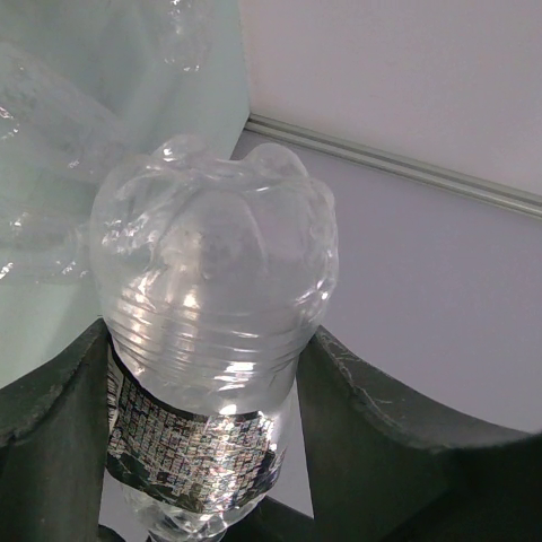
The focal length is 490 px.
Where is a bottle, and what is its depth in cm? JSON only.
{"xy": [212, 253], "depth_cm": 10.9}
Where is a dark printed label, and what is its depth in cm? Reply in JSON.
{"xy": [199, 460], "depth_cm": 12.9}
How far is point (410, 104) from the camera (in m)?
0.76
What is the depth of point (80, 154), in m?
0.45
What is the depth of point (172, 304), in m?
0.11
